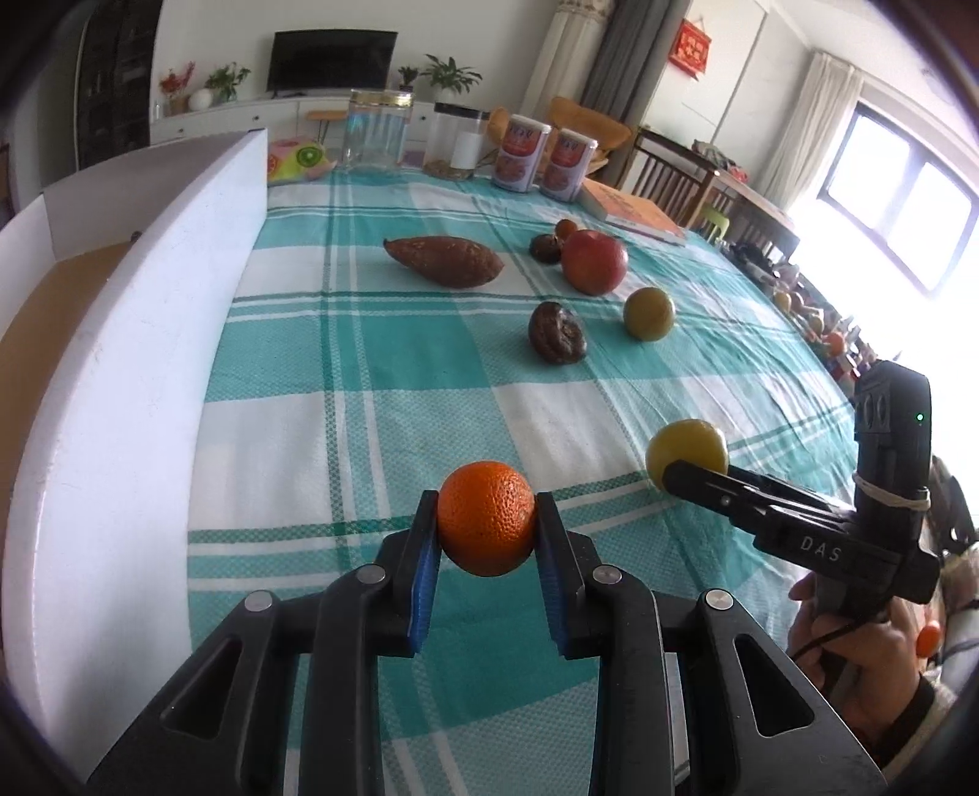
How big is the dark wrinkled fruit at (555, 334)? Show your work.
Real size ~ 4.7 cm
Opposite edges: (541, 303), (569, 363)
Size in pixels = sqrt((569 - 541)**2 + (363 - 303)**2) = 66 px
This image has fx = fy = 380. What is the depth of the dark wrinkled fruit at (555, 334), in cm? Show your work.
Distance = focal length * real size / size in pixels = 380 * 4.7 / 66 = 27.1 cm
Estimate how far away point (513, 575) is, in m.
0.16
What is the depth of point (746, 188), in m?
1.51
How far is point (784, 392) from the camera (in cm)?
36.3
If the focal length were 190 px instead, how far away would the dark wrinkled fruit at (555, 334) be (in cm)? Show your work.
Distance = focal length * real size / size in pixels = 190 * 4.7 / 66 = 13.5 cm
